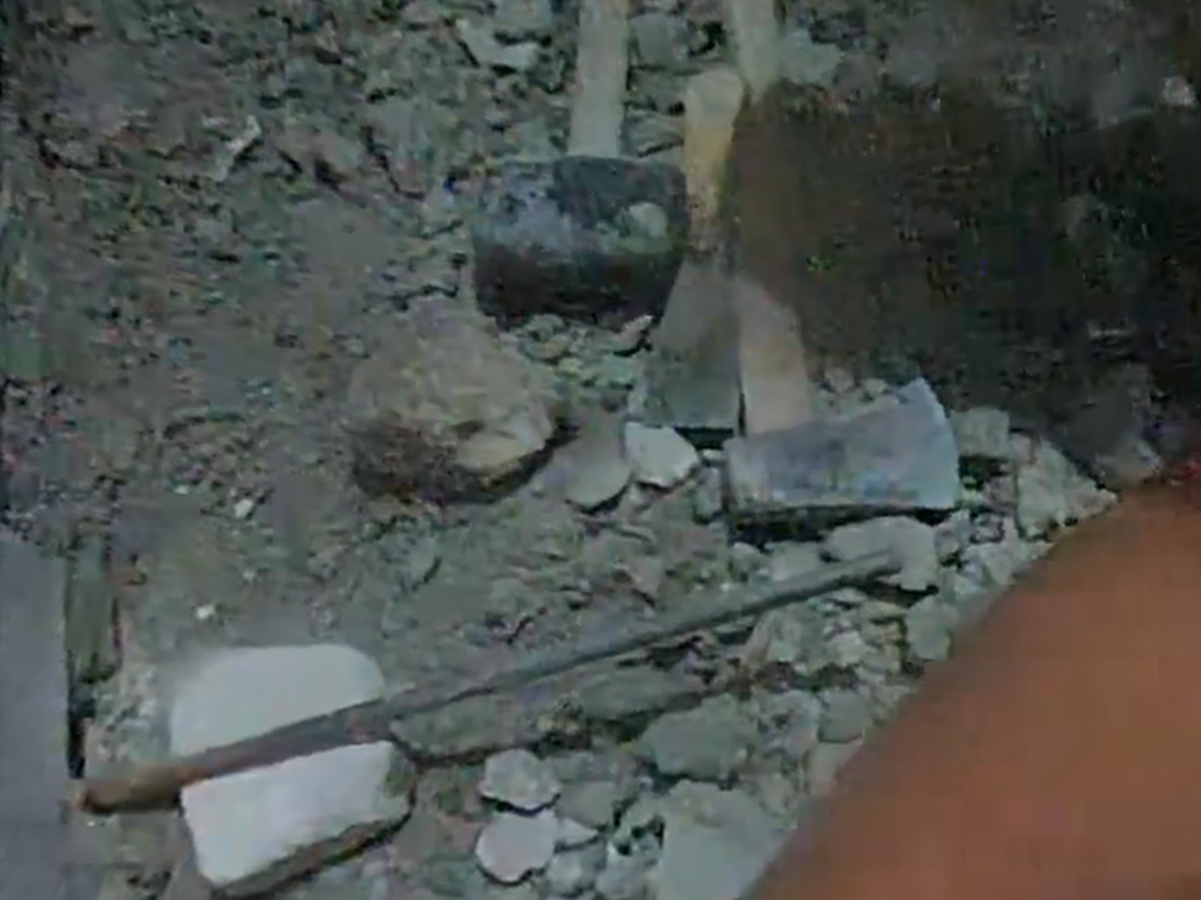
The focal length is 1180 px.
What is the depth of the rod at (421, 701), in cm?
46.9
